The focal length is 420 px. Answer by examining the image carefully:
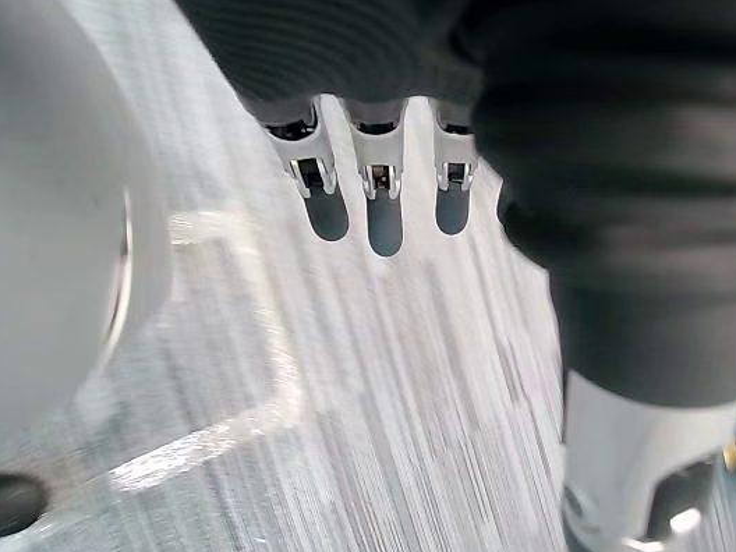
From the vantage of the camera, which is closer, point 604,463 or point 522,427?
point 604,463

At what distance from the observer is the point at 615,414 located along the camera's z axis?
0.06 m

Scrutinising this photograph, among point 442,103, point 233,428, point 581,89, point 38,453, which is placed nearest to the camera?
point 581,89

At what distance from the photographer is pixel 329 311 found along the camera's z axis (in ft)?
2.01

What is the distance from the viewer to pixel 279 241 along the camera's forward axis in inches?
23.13

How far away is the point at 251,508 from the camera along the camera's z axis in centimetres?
54.0

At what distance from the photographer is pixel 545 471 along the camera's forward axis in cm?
81.9

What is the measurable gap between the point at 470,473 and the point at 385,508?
181 mm

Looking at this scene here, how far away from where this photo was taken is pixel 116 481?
0.48 meters

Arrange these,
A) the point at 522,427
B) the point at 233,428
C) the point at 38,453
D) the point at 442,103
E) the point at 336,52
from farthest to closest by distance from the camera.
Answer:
1. the point at 522,427
2. the point at 233,428
3. the point at 38,453
4. the point at 442,103
5. the point at 336,52

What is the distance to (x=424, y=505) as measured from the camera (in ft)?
2.18

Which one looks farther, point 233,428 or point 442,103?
point 233,428

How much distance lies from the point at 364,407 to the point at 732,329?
1.997 ft

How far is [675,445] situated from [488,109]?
5.5 centimetres

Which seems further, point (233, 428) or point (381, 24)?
point (233, 428)

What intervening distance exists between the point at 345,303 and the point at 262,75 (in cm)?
54.4

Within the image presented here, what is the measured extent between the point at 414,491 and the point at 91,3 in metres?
0.76

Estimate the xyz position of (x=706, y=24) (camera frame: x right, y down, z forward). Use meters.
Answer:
(0.034, -0.025, 0.040)

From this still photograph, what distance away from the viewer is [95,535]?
18.50 inches

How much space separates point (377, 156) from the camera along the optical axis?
0.471 ft

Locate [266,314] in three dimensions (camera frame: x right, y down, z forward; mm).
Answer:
(-132, 51, 571)

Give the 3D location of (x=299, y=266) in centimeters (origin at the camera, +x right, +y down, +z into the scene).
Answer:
(-9.4, -1.2, 59.6)

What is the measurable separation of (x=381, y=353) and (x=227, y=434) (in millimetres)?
237
